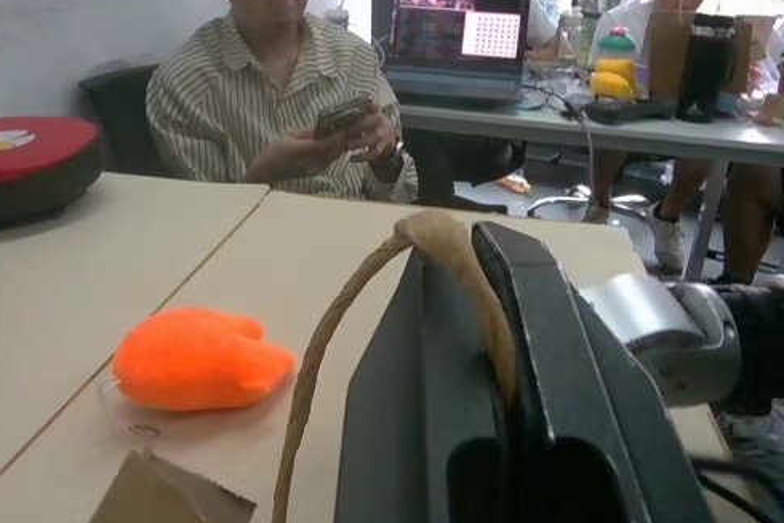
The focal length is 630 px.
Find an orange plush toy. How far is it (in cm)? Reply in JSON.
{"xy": [192, 357], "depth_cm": 39.2}
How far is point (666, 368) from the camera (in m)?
0.296
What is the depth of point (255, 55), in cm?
97.8
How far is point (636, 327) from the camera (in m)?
0.299
